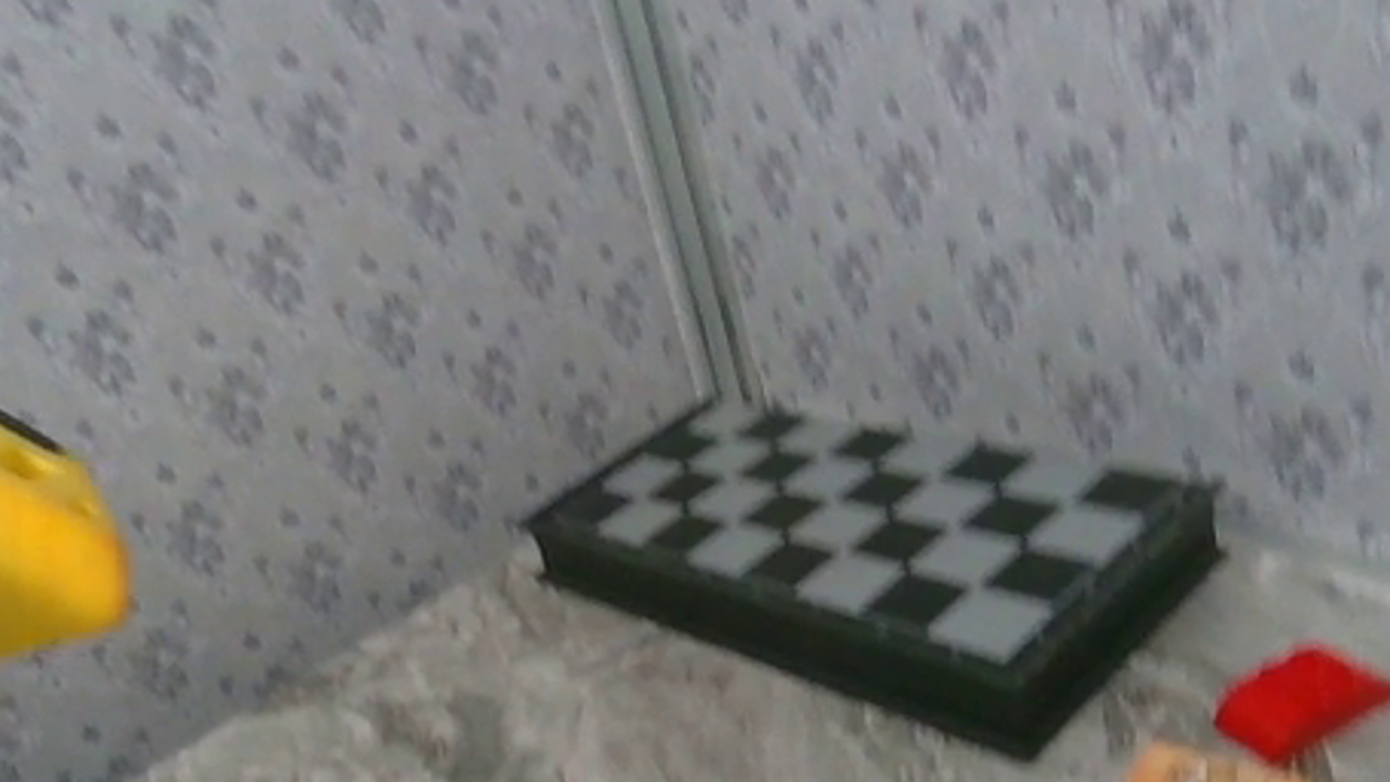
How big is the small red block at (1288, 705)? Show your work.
Actual size ≈ 5.7 cm
Endpoints: (1232, 738), (1359, 666)
Apparent size = √((1359 − 1232)² + (738 − 666)²) = 146 px
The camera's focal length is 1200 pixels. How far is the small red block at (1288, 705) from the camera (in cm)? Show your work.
Distance = focal length × actual size ÷ apparent size = 1200 × 5.7 ÷ 146 = 46.8 cm
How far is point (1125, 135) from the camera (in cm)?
58.0
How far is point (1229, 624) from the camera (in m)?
0.54
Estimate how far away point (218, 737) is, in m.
0.73
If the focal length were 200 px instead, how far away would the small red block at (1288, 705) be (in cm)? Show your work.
Distance = focal length × actual size ÷ apparent size = 200 × 5.7 ÷ 146 = 7.8 cm
